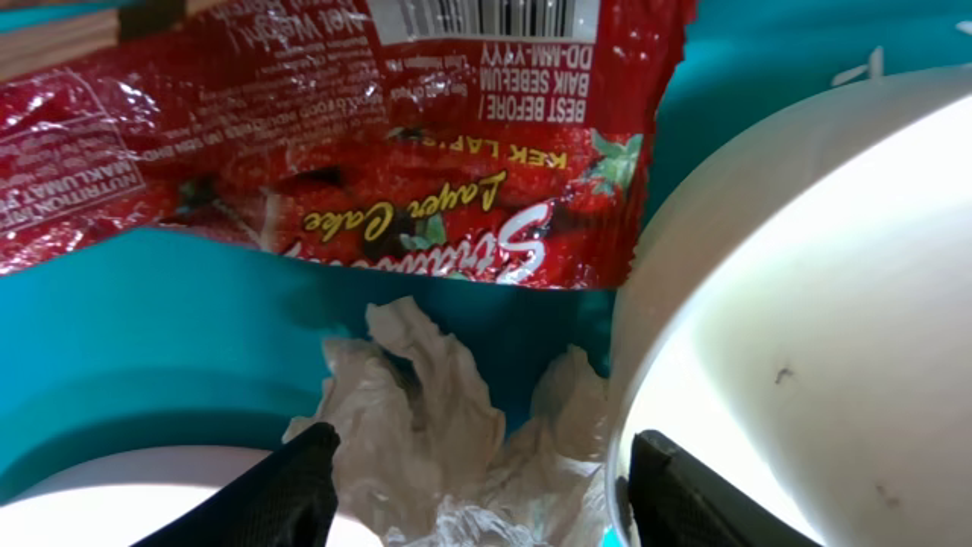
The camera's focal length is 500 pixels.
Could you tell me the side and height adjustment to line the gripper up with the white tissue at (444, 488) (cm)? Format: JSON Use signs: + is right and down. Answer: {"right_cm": -0.9, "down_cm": 1.6}
